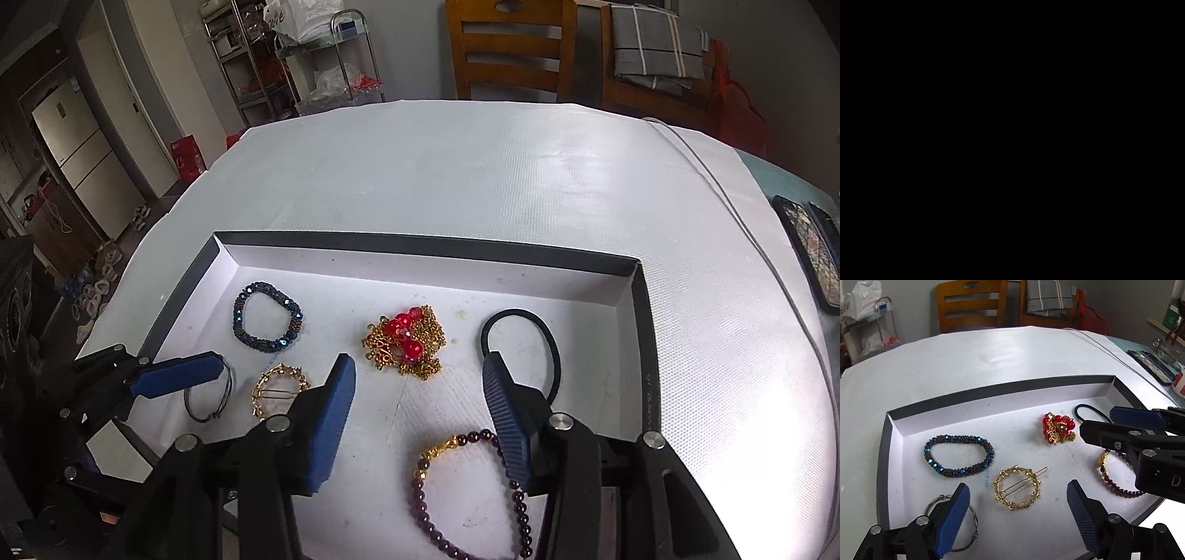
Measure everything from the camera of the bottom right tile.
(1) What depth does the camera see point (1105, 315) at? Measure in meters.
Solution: 0.927 meters.
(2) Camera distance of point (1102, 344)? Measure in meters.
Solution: 0.420 meters.
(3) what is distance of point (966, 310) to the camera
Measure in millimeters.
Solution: 868 millimeters.
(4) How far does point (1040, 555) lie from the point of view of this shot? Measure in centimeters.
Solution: 10.3 centimeters.
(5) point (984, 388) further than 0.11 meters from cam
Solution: Yes.
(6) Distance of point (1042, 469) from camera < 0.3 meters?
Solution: Yes.
